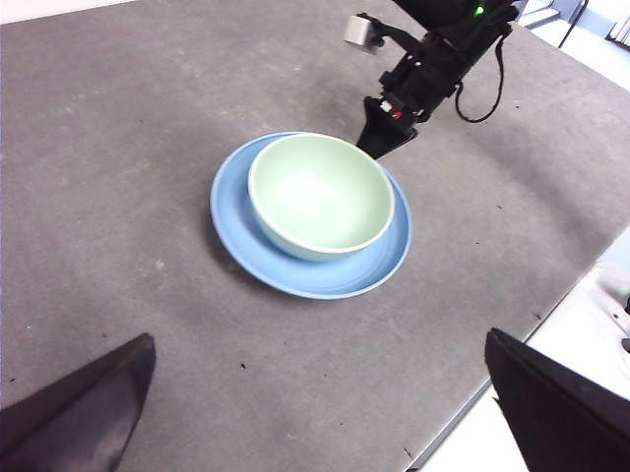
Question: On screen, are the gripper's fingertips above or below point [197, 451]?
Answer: above

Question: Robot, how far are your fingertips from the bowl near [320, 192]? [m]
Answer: 0.39

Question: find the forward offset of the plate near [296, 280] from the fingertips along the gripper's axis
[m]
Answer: 0.29

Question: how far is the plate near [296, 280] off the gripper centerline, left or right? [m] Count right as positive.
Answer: -0.03

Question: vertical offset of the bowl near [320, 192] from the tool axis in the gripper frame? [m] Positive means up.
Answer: -0.06

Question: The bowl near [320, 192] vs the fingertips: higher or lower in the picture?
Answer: higher

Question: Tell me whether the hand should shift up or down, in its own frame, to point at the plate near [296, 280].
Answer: down

